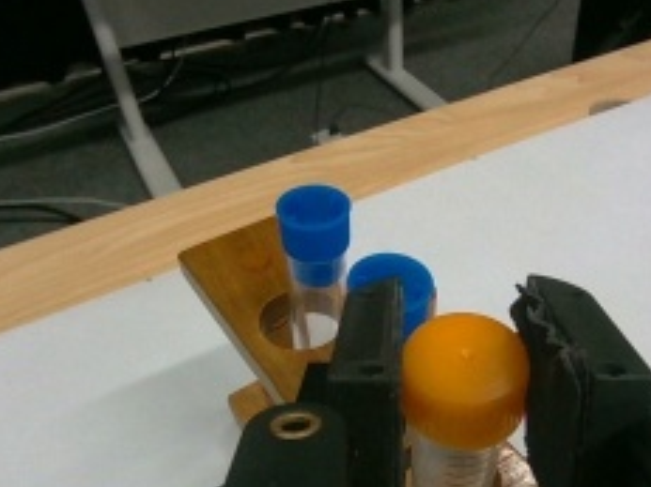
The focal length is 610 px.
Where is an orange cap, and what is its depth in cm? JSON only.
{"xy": [466, 367], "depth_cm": 8.6}
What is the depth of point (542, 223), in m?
0.327
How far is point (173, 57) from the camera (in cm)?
186.4
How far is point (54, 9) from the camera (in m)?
1.706
